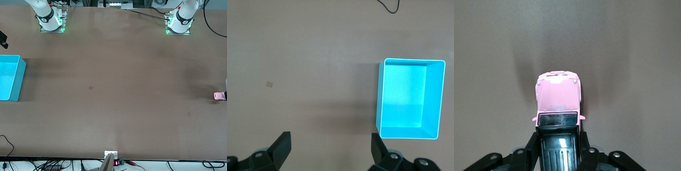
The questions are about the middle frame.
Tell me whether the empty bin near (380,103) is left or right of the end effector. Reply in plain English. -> I'm going with right.
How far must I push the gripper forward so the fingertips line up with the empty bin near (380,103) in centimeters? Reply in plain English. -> 40.2 cm from the fingertips.
